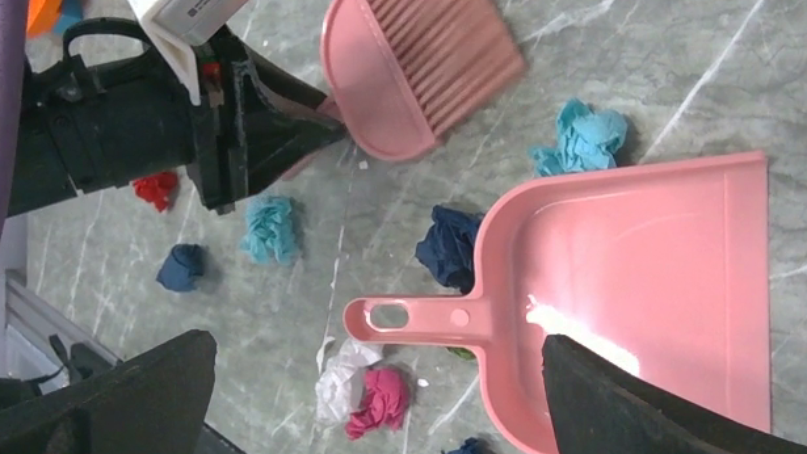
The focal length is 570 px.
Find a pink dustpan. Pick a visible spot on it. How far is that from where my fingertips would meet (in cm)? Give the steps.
Where the fingertips would meet: pixel (375, 343), depth ≈ 14.9 cm
Pink dustpan: pixel (621, 251), depth ≈ 27.5 cm
Forward = object depth − fingertip depth = 27.5 − 14.9 = 12.6 cm
Right of the fingertips ≈ 11.4 cm
Down from the fingertips ≈ -2.9 cm
Distance = √(forward² + right² + down²) = √(12.6² + 11.4² + (-2.9)²) = 17.2 cm
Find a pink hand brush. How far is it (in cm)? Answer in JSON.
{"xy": [420, 50], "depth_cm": 32.5}
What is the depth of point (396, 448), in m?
0.37
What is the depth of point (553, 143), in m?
0.29
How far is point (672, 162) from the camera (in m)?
0.24
